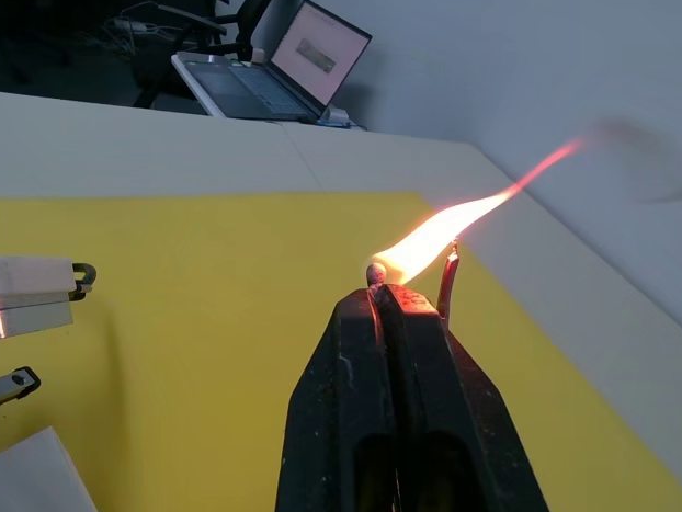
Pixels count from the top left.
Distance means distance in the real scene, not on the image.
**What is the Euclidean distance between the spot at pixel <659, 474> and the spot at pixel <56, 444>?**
Approx. 0.427m

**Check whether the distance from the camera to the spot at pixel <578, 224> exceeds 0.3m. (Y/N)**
Y

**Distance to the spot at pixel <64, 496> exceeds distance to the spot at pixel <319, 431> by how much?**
Approx. 0.128m

